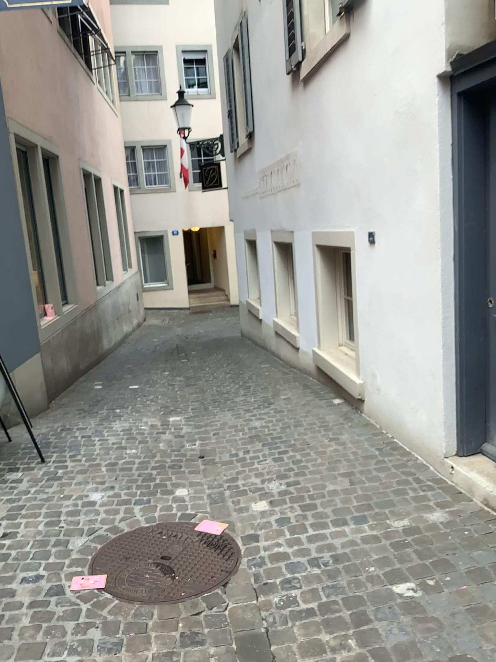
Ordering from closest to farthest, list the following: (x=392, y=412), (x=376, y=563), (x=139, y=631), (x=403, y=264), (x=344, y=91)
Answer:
(x=139, y=631) → (x=376, y=563) → (x=403, y=264) → (x=392, y=412) → (x=344, y=91)

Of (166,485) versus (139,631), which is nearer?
(139,631)

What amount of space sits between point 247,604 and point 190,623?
247 millimetres

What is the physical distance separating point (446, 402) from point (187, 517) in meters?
1.56

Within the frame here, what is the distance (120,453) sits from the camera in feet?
13.6

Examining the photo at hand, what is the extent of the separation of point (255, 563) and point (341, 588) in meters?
0.43

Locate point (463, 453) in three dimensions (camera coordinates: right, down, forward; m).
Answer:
(1.20, 0.68, 3.26)

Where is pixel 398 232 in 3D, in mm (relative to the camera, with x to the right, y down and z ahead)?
(934, -615, 3587)

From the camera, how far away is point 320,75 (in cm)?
490

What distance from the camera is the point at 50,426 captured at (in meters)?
4.79

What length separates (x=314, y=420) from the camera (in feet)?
15.0

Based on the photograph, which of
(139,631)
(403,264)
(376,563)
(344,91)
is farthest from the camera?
(344,91)

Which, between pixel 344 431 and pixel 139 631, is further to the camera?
pixel 344 431

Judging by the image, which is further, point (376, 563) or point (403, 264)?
point (403, 264)

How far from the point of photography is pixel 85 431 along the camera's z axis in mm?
4633

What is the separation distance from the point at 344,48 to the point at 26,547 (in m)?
3.86

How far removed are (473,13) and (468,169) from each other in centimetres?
73

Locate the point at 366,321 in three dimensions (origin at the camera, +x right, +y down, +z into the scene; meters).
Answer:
(0.88, -0.07, 4.34)

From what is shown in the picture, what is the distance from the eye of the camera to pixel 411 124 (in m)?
3.21

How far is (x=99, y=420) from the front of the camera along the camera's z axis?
16.2 feet

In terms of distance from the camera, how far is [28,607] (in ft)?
7.83

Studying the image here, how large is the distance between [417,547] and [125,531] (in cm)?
144

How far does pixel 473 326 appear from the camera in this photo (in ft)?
10.3
